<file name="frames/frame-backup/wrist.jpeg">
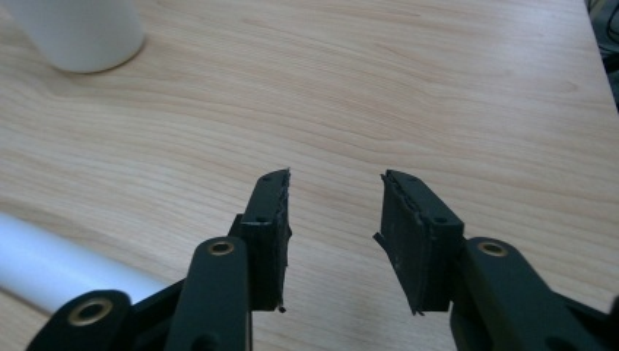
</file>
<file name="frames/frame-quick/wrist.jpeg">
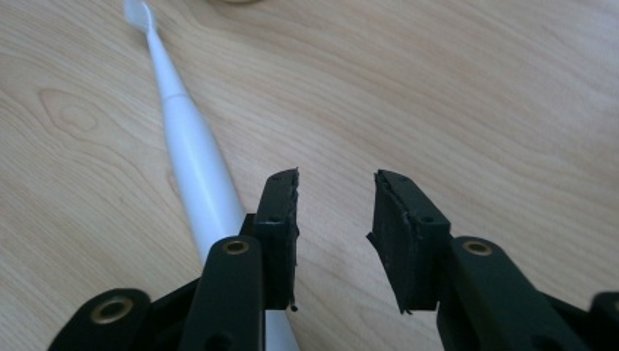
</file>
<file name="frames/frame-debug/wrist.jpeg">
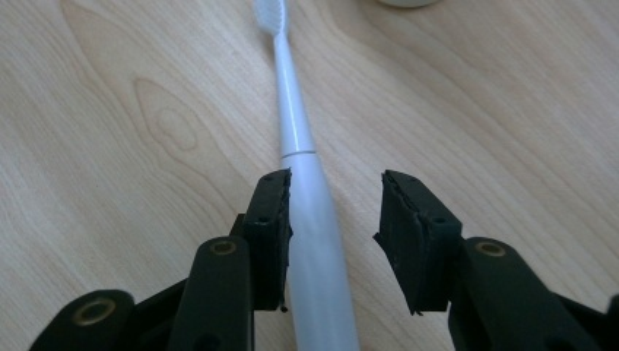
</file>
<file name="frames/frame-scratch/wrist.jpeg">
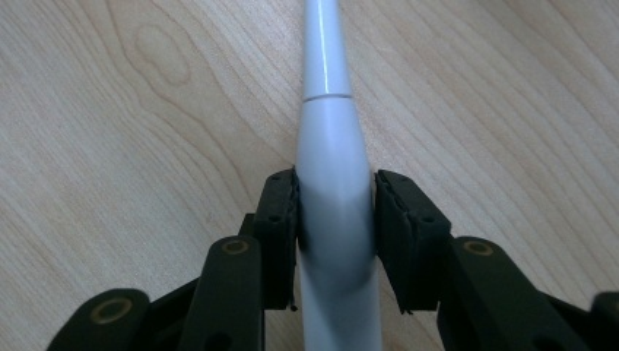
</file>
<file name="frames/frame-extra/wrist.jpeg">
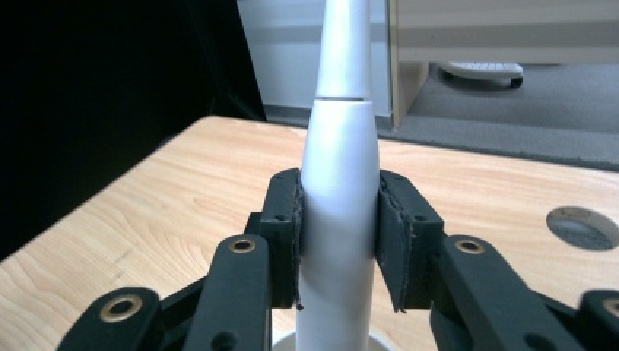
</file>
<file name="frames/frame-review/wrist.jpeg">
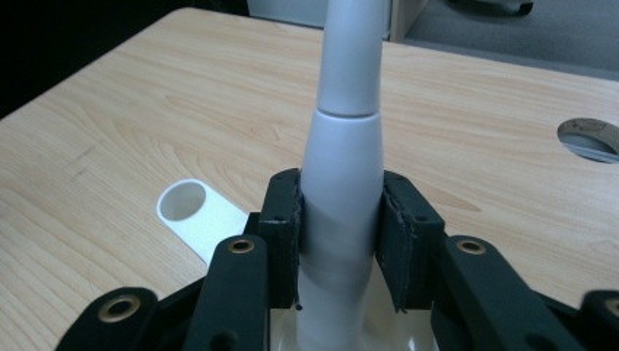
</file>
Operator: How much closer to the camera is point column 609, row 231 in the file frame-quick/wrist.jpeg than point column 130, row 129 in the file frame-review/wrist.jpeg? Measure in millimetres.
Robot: 151 millimeters
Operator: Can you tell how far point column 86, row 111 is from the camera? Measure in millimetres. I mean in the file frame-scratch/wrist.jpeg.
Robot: 111 millimeters
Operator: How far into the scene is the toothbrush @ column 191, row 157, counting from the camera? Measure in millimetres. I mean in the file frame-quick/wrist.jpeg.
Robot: 156 millimeters
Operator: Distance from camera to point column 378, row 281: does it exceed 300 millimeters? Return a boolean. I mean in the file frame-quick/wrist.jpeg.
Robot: false
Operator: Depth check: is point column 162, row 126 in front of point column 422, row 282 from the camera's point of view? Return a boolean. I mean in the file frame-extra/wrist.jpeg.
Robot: false
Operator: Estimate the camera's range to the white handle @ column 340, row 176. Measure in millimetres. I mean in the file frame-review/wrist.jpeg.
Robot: 83 millimeters
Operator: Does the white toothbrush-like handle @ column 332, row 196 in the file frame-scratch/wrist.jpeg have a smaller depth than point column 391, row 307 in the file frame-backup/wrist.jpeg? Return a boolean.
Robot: true
